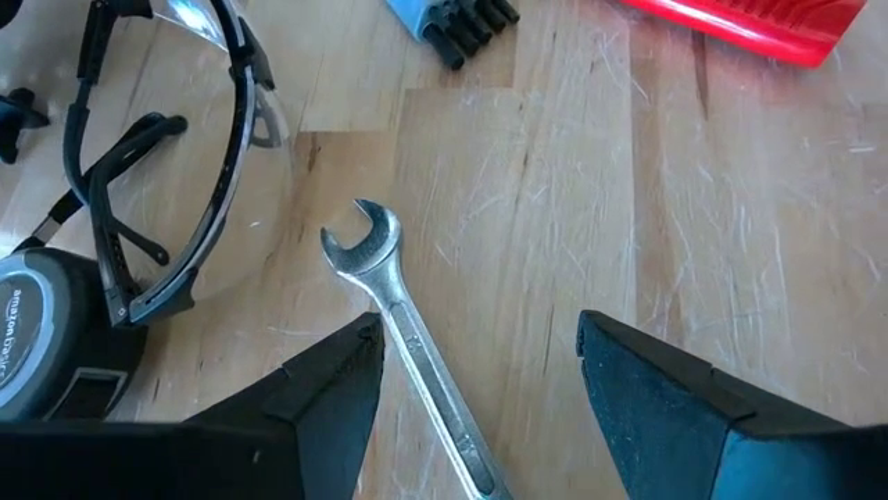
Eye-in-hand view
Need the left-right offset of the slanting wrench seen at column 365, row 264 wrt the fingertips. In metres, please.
Left 0.038 metres
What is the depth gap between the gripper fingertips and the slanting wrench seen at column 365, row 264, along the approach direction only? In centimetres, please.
4.9 centimetres
